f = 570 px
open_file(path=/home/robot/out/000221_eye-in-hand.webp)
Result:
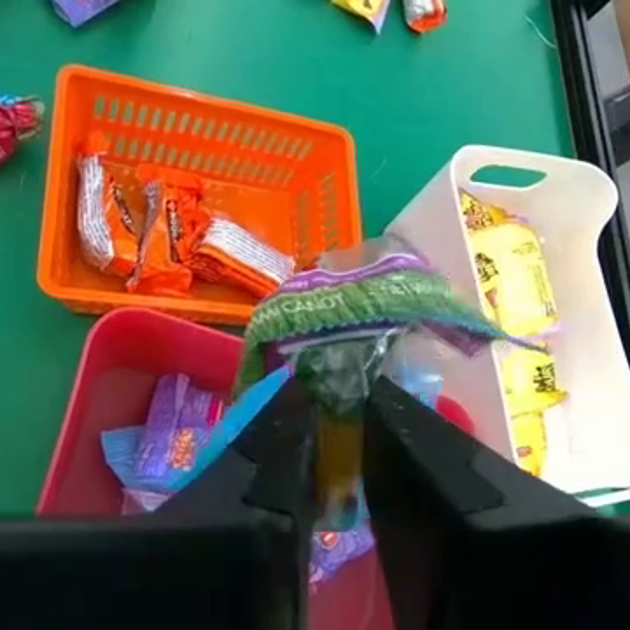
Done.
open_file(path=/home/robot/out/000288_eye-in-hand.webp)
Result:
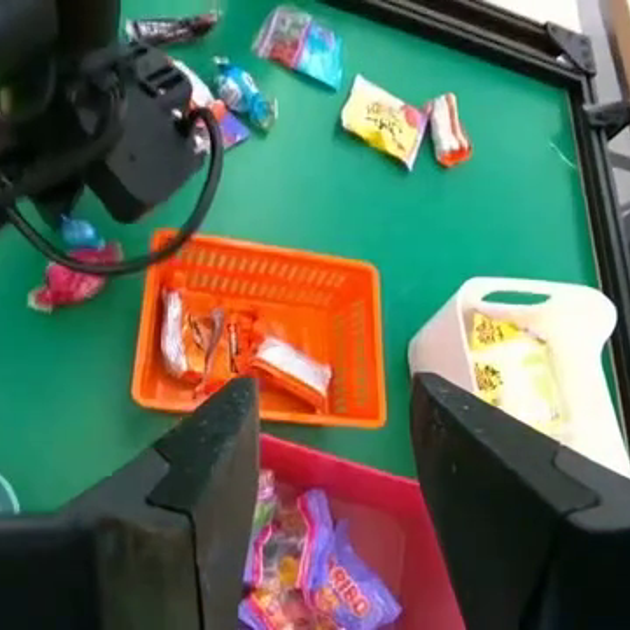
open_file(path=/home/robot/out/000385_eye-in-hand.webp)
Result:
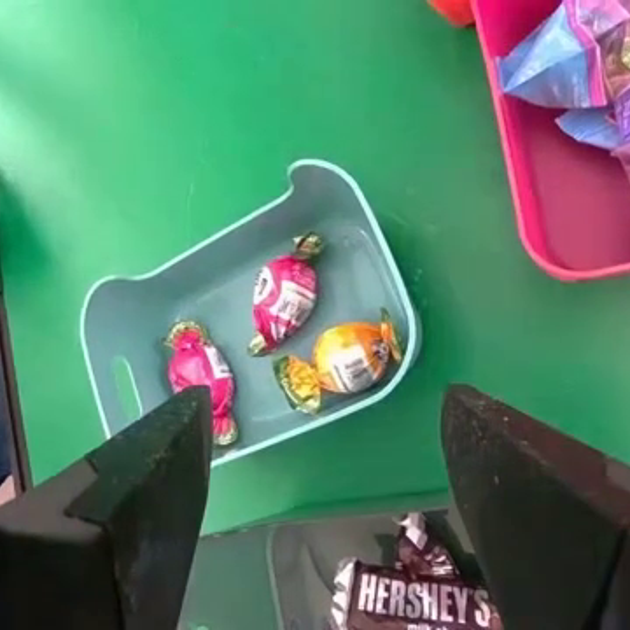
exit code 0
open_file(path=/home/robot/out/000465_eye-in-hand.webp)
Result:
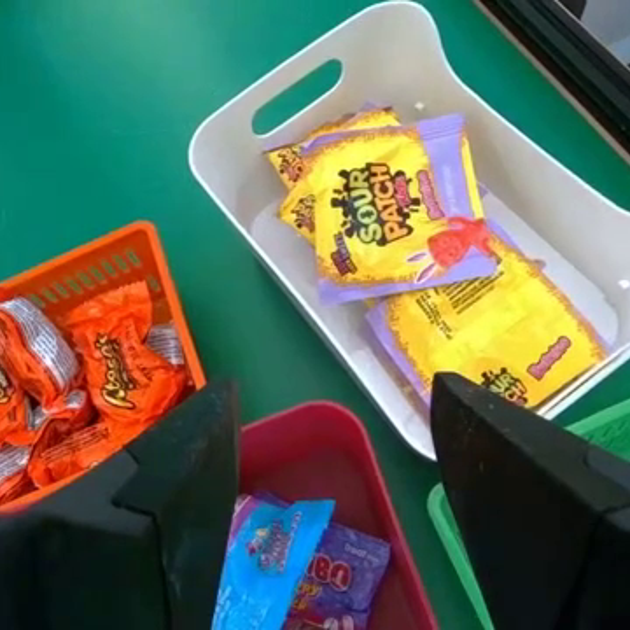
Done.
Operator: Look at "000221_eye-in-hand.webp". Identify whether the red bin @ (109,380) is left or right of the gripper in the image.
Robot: left
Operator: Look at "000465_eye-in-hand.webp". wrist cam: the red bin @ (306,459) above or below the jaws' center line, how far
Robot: down 107 mm
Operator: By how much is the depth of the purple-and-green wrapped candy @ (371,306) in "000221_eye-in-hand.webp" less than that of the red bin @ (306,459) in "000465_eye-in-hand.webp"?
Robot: 171 mm
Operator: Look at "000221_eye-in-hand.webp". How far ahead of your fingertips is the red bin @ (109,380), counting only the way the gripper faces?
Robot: 151 mm
